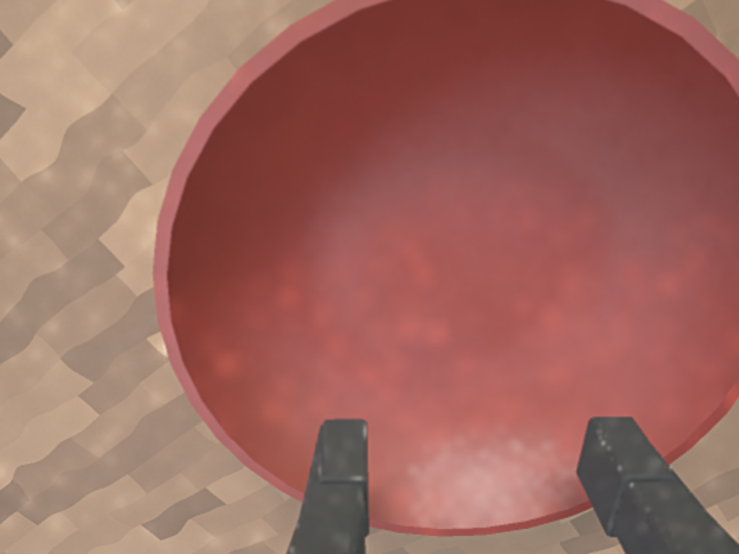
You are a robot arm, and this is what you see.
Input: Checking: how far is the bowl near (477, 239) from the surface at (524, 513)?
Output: 74 millimetres.
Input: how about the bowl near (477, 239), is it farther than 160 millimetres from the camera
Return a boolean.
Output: False
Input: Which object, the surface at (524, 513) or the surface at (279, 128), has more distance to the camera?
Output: The surface at (524, 513).
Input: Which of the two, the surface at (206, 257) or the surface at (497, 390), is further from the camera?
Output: The surface at (497, 390).
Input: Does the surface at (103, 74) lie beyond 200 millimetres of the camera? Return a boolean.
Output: False
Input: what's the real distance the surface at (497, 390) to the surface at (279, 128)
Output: 94 millimetres.
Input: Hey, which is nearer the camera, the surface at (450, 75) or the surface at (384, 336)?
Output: The surface at (450, 75).
